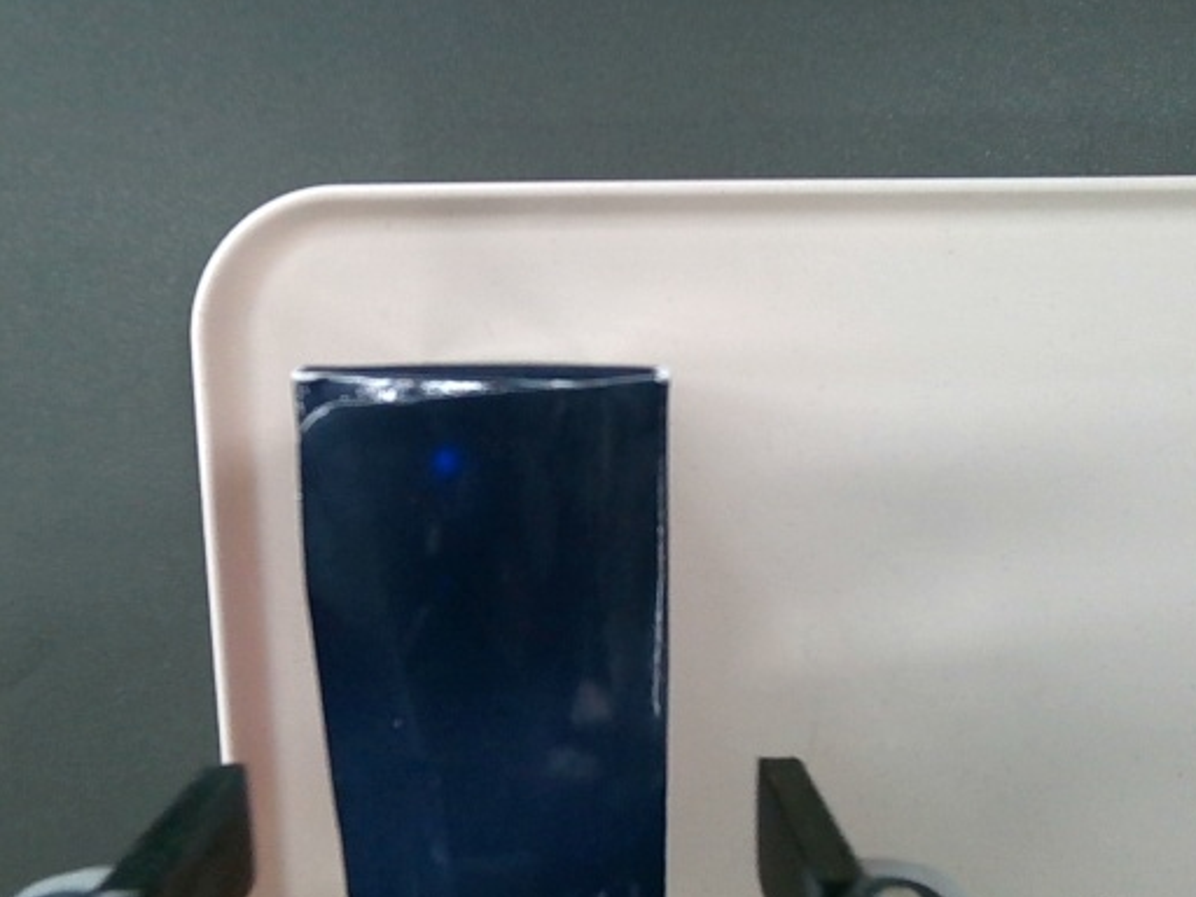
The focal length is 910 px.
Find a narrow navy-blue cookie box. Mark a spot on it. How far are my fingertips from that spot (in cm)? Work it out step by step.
Where the fingertips would meet: pixel (495, 765), depth ≈ 16.3 cm
Narrow navy-blue cookie box: pixel (487, 498), depth ≈ 15.4 cm
Ahead = object depth - fingertip depth = 15.4 - 16.3 = -0.9 cm
Right of the fingertips ≈ -0.1 cm
Down from the fingertips ≈ -4.8 cm
Total distance = √(ahead² + right² + down²) = √((-0.9)² + (-0.1)² + (-4.8)²) = 4.9 cm
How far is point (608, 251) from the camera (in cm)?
21.8
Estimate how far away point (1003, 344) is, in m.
0.226
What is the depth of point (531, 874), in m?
0.165
